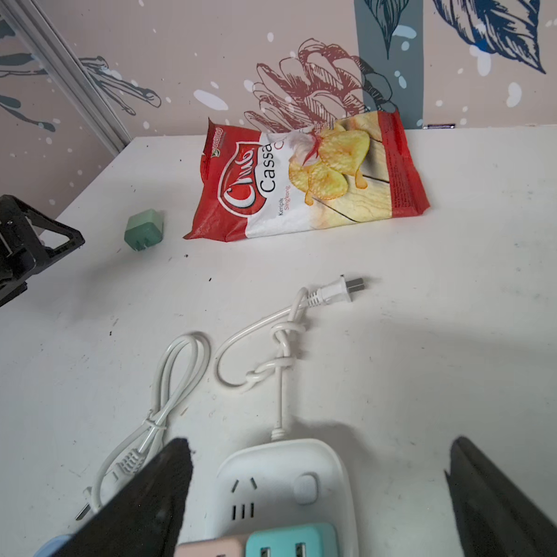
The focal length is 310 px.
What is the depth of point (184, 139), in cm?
60.0
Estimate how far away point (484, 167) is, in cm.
37.5
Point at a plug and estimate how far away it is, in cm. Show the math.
Position in the image: (303, 540)
Opposite edges: (248, 539), (336, 539)
Size in the image = 336 - 248 = 88 px
Physical size: about 4.7 cm
Depth = focal length * physical size / size in the image = 310 * 4.7 / 88 = 16.6 cm
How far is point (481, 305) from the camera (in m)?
0.281
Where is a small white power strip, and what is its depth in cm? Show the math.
Position in the image: (281, 482)
Opposite edges: (215, 482), (352, 501)
Size in the image = sqrt((352 - 215)^2 + (501 - 482)^2) = 138 px
Physical size: about 9.7 cm
Depth = focal length * physical size / size in the image = 310 * 9.7 / 138 = 21.8 cm
